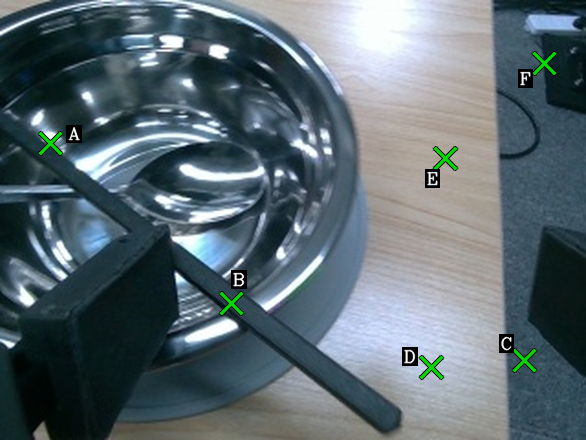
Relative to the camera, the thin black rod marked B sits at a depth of 9.5 centimeters.
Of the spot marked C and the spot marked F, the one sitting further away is the spot marked F.
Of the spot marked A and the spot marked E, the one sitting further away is the spot marked E.
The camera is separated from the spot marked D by 14.5 centimeters.
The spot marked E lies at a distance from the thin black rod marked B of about 13.9 centimeters.
